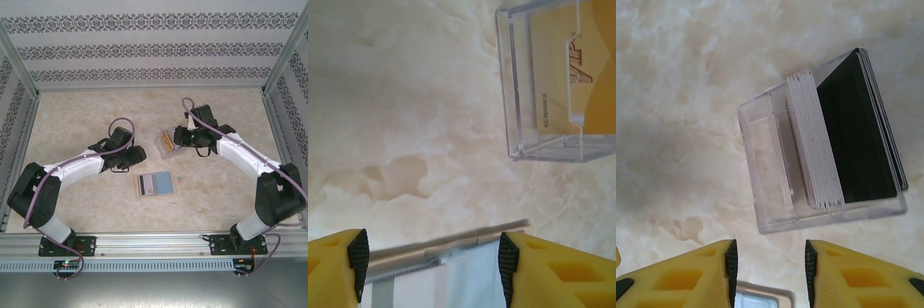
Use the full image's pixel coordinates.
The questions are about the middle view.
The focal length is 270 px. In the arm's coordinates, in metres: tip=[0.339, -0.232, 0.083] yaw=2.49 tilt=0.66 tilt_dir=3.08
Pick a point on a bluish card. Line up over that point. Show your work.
Bluish card: pixel (474, 280)
Going straight down, the gripper lands at: (367, 195)
Offset right in the image: about 0.074 m
Offset up in the image: about -0.073 m
Image right, in the arm's axes = (cos(yaw), sin(yaw)) = (cos(2.49), sin(2.49)) = (-0.795, 0.606)
Image up, in the arm's axes = (-sin(yaw), cos(yaw)) = (-0.606, -0.795)
Move = offset right * image right + offset up * image up = 0.074 * (-0.795, 0.606) + (-0.073) * (-0.606, -0.795) = (-0.015, 0.103) m
Goal = tip + move = (0.339, -0.232) + (-0.015, 0.103) = (0.324, -0.129) m
Distance to move = sqrt((-0.015)^2 + 0.103^2) = 0.104 m
Lined up before the move (within 0.02 m)? 0.104 >= 0.02, so no
